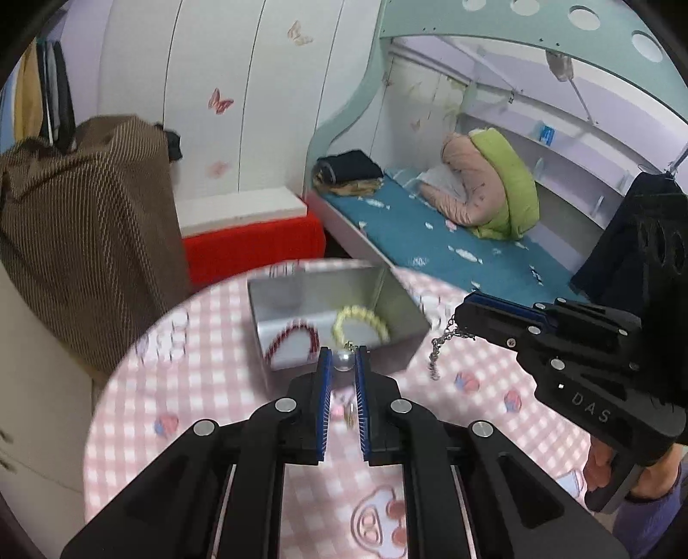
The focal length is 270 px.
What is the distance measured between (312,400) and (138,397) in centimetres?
21.7

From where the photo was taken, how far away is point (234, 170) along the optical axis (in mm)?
1201

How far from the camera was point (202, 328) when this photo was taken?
0.26 metres

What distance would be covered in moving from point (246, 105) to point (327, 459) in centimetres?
139.1

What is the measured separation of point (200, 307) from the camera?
0.908ft

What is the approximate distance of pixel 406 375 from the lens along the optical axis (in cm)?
25.9

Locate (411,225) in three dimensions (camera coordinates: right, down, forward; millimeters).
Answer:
(306, -292, 1189)

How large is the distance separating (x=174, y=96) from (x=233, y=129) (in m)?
0.37

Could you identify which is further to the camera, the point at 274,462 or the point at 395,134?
the point at 395,134

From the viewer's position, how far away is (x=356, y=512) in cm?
15.1

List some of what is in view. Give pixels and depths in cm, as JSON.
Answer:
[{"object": "tin box", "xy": [400, 310], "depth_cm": 26.5}, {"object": "pearl earring", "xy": [344, 359], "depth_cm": 12.2}]

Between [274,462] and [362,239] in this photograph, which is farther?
[362,239]

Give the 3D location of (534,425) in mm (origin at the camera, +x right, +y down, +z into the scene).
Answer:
(216, 158, 218)

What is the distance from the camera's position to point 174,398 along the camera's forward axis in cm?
19.1

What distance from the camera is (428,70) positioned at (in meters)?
1.24

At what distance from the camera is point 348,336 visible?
283 millimetres

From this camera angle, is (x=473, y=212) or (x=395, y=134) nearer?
(x=473, y=212)

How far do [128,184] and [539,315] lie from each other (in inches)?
28.79
